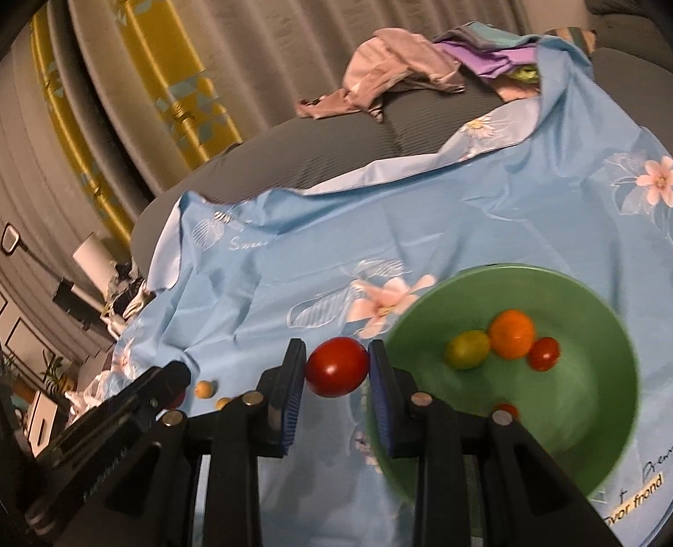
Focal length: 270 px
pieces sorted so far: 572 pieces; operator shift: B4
Which would the camera see as farther away: the orange fruit near (512, 334) or the red tomato near (336, 373)? Tell me briefly.
the orange fruit
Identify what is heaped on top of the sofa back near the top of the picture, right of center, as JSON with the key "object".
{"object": "pile of clothes or fabric"}
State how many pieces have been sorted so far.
572 pieces
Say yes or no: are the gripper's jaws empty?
No, a round red fruit is between the jaws.
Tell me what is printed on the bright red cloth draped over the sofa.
The cloth is blue rather than red, and it is printed with flowers.
